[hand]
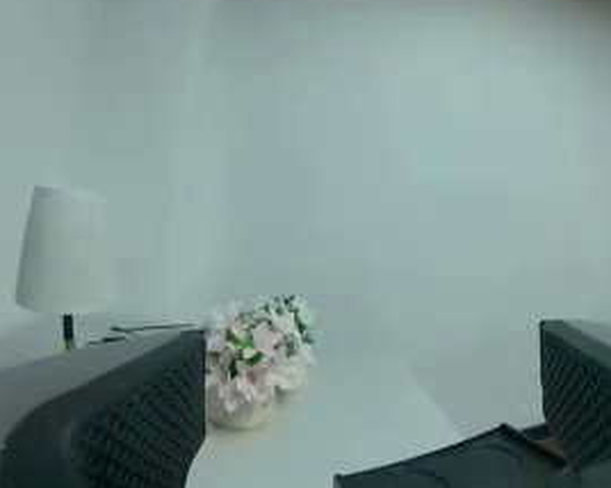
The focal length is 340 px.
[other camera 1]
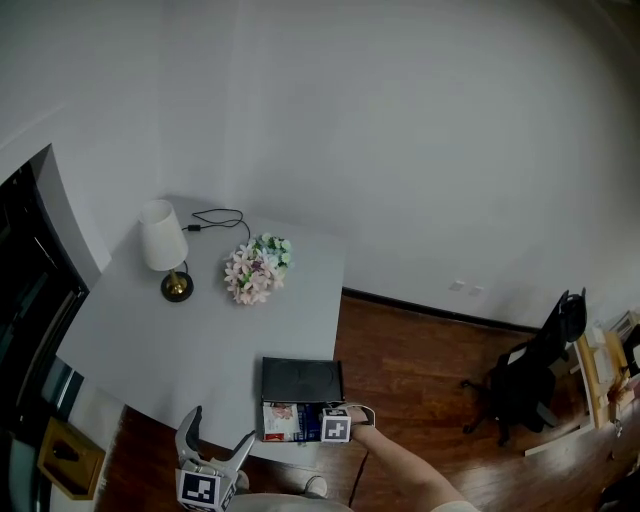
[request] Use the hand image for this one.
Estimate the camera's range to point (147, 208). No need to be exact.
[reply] 1.0 metres
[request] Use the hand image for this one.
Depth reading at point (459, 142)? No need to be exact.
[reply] 1.2 metres
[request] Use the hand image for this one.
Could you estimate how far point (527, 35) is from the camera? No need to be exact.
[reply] 1.1 metres
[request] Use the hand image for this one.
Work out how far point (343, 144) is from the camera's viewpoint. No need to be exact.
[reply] 1.2 metres
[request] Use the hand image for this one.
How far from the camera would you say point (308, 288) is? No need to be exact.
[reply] 1.3 metres
